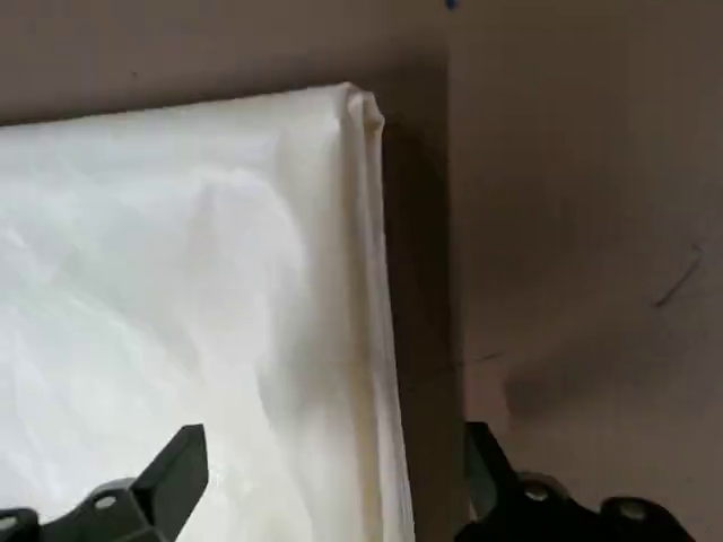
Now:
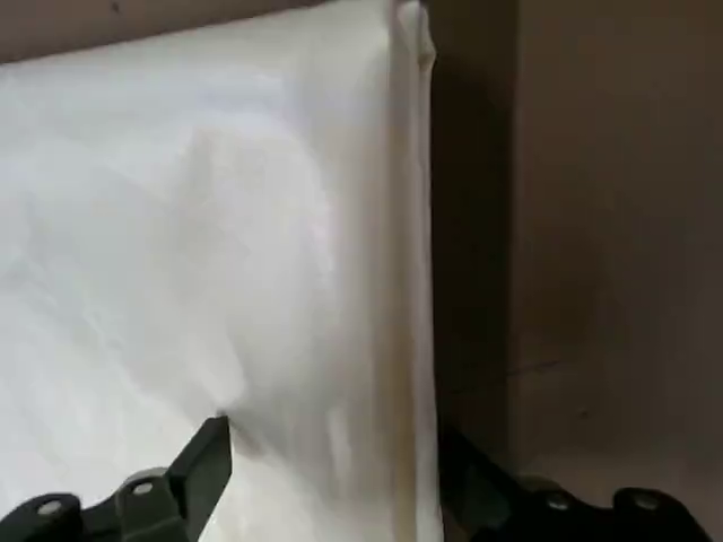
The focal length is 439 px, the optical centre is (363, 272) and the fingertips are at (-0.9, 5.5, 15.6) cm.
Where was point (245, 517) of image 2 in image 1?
[248, 481]
